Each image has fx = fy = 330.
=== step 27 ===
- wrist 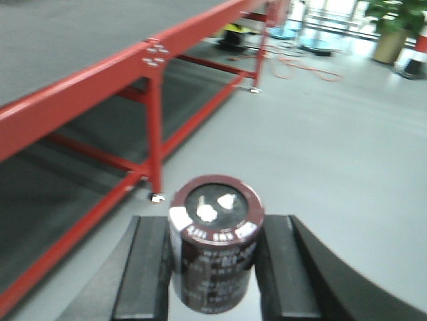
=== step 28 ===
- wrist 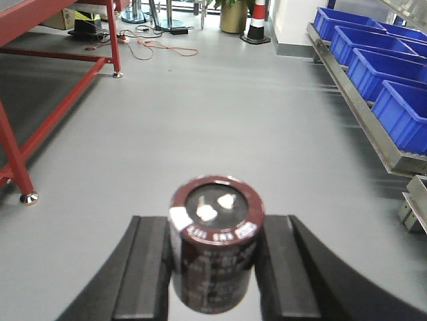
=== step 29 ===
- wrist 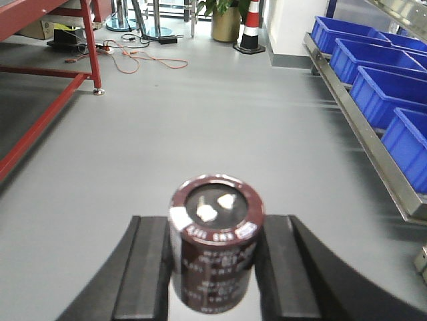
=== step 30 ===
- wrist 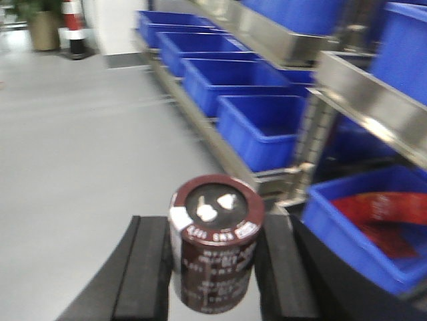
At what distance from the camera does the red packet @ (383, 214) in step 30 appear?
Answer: The camera is 1.03 m from the red packet @ (383, 214) in step 30.
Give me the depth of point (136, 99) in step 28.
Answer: Its depth is about 2.25 m.
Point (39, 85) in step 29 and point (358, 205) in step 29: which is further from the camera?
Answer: My answer is point (39, 85) in step 29.
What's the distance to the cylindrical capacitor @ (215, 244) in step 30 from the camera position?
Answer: It's about 0.10 m away.
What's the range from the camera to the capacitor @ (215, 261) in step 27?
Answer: About 0.11 m from the camera.
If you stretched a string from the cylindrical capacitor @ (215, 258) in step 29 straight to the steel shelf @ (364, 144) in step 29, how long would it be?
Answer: About 1.59 m.
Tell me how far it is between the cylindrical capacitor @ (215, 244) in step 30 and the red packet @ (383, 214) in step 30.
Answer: About 1.08 m, straight-line.
